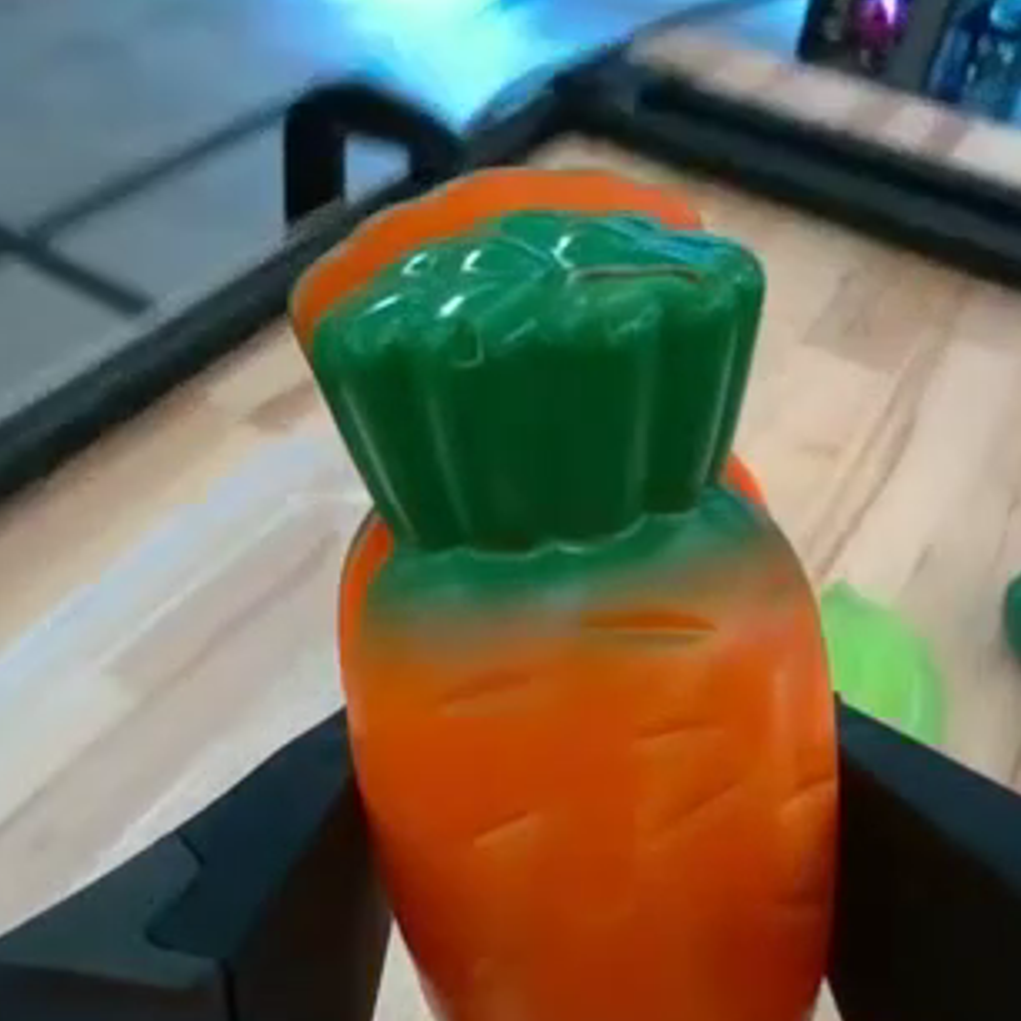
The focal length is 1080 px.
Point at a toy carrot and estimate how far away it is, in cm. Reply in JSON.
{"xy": [582, 638], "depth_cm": 7.0}
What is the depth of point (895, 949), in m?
0.081
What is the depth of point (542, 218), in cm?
7.5
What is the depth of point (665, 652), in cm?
7.0
